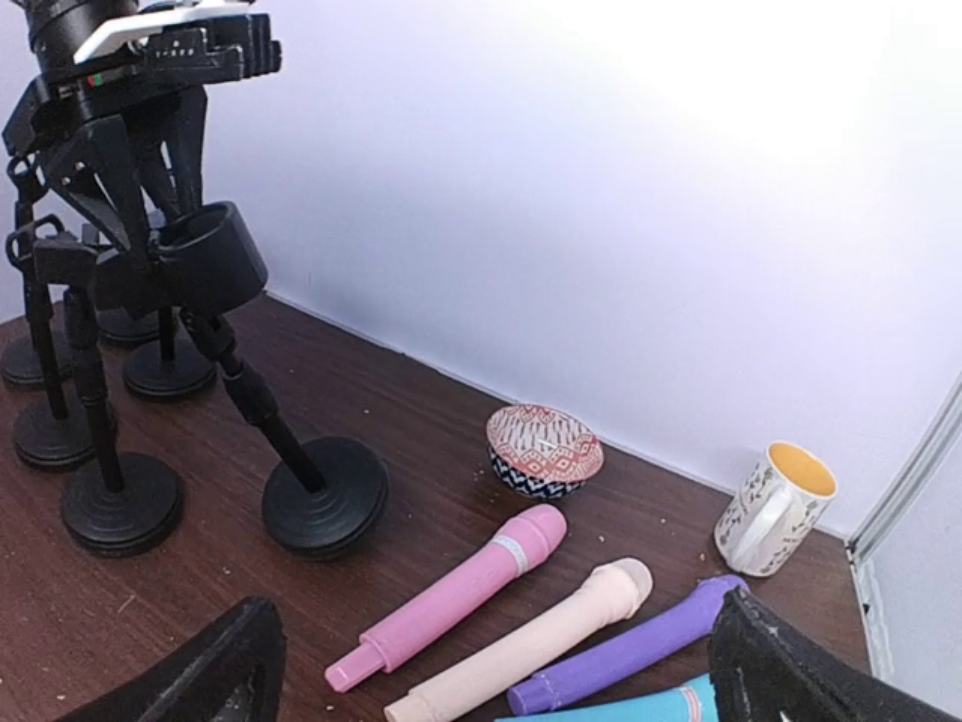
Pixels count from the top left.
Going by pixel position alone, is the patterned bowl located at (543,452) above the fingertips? Yes.
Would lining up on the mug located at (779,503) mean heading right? Yes.
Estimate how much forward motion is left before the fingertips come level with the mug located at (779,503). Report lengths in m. That'd be 0.242 m.
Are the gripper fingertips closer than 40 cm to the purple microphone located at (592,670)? Yes.
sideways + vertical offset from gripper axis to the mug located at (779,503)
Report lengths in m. To line the gripper up with the mug located at (779,503) in its own frame, it should move 0.254 m to the right and 0.186 m down.
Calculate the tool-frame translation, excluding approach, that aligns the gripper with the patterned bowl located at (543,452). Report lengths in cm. Aligning the claw with the patterned bowl located at (543,452) in the end effector's frame takes 5.5 cm to the right and 21.6 cm down.
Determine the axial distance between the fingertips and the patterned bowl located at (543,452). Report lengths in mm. The patterned bowl located at (543,452) is 383 mm ahead.
